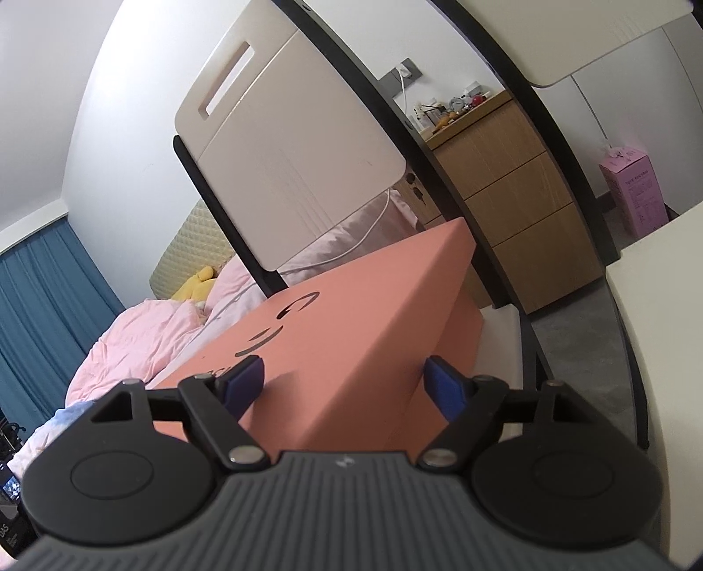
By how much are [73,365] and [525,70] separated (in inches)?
126.72

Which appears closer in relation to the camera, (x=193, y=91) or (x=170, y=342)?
(x=193, y=91)

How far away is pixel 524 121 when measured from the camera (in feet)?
1.93

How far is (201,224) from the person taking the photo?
154.4cm

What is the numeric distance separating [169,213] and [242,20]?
1.65m

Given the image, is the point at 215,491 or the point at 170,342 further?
the point at 170,342

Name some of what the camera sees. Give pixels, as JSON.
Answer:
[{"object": "salmon box lid", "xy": [352, 347]}]

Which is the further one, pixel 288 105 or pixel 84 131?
pixel 84 131

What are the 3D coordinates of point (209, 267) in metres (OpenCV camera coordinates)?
(-0.698, -0.089, 1.624)

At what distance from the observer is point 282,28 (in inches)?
12.37

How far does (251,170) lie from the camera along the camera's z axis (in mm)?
437

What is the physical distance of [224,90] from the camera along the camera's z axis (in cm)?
41.7

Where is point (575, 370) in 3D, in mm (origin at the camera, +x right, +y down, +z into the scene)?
(533, 198, 593)

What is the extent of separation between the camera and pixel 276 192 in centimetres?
43.4

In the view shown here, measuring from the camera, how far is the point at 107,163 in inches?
70.51

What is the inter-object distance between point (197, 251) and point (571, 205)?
1.67m

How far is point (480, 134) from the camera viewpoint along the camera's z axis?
0.64 metres

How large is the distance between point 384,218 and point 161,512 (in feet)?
3.02
